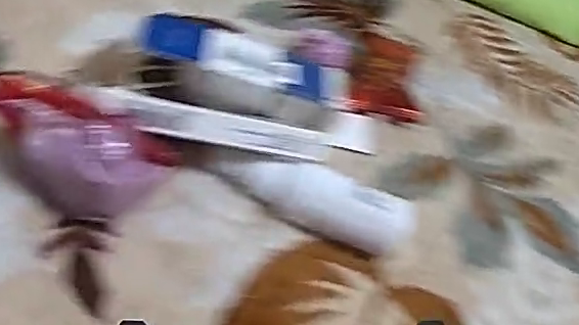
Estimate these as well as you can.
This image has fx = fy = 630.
[request] With x increasing rightward, is the step dx from the image centre to the pink wrapper seen at <82, 167> positive?
a. yes
b. no
[reply] b.
[request] Which sideways nudge to the white tube is the risky one with the pink wrapper seen at <82, 167> nearby, left or right from the camera's view?
a. right
b. left
[reply] b.
[request] If fog creeps into the image from the top edge, which of the white tube or the red wrapper seen at <384, 81> is swallowed first?
a. the red wrapper
b. the white tube
[reply] a.
[request] To move the red wrapper seen at <384, 81> farther from the frame's centre, would a right or left pan of the camera help?
a. right
b. left
[reply] b.
[request] Towing the red wrapper seen at <384, 81> and the pink wrapper seen at <82, 167> away from the lens together, is the pink wrapper seen at <82, 167> the trailing one?
a. yes
b. no
[reply] a.
